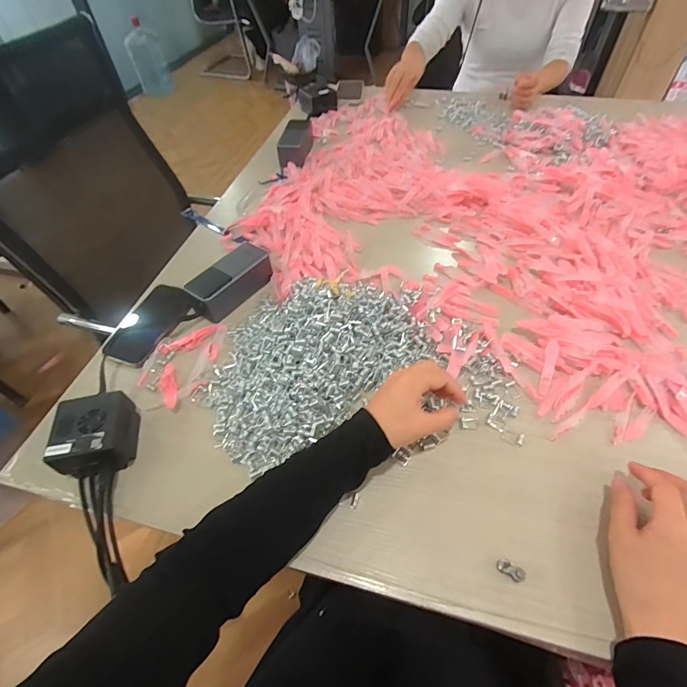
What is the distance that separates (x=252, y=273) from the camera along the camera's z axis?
571mm

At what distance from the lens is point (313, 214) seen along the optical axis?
68.7 cm

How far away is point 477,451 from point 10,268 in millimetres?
1701

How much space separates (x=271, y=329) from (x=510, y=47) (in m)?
1.087

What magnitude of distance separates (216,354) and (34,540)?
981 millimetres

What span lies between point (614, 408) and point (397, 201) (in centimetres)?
47.4

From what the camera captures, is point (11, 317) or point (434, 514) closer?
point (434, 514)

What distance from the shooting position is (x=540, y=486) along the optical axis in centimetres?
40.3

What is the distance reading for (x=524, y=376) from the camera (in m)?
0.479

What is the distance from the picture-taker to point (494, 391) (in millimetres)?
472

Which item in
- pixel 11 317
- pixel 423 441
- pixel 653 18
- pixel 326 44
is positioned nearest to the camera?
pixel 423 441

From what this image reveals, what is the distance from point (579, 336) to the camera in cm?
49.5

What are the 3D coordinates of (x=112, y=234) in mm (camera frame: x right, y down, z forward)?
(-807, -378, 1367)

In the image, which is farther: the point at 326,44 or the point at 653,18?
the point at 326,44

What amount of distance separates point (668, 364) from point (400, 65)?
0.845m

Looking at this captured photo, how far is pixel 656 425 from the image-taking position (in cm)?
43.5

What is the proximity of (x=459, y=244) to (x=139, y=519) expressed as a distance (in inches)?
23.24

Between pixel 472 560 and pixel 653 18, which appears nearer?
pixel 472 560

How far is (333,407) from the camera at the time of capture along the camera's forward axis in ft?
1.502

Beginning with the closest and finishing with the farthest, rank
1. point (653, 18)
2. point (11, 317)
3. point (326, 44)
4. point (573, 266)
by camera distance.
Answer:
point (573, 266) < point (11, 317) < point (653, 18) < point (326, 44)

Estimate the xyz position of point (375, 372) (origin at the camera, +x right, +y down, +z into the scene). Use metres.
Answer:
(0.039, 0.037, 0.481)

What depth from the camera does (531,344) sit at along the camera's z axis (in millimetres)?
506

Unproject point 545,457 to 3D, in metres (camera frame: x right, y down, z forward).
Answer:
(0.220, 0.125, 0.422)
